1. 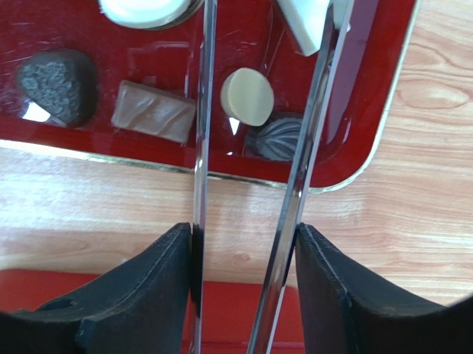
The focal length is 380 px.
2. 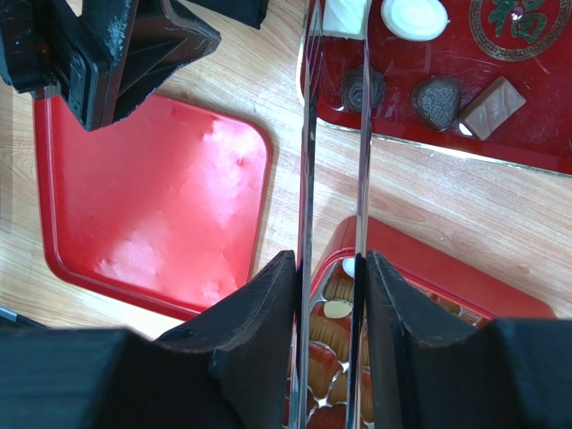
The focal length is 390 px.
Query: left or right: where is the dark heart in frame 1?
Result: Left.
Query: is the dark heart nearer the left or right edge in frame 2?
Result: Right.
